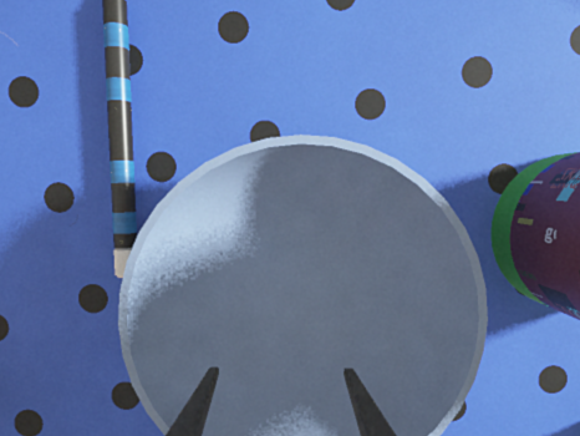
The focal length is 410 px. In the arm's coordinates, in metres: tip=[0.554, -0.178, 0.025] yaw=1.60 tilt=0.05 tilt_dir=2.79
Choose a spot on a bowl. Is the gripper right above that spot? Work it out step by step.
Bowl: at (301, 308)
Where the gripper would land: (279, 335)
Gap right in the image ≈ 0.010 m
Gap up in the image ≈ 0.013 m
Image right, in the arm's axes = (cos(yaw), sin(yaw)) = (cos(1.60), sin(1.60)) = (-0.029, 1.000)
Image up, in the arm's axes = (-sin(yaw), cos(yaw)) = (-1.000, -0.029)
Move = gap right * image right + gap up * image up = 0.010 * (-0.029, 1.000) + 0.013 * (-1.000, -0.029) = (-0.013, 0.010) m
Target = tip + move = (0.554, -0.178) + (-0.013, 0.010) = (0.541, -0.168) m
Length of the move = sqrt((-0.013)^2 + 0.010^2) = 0.016 m
Lined up (within 0.02 m)? 0.016 < 0.02, so yes
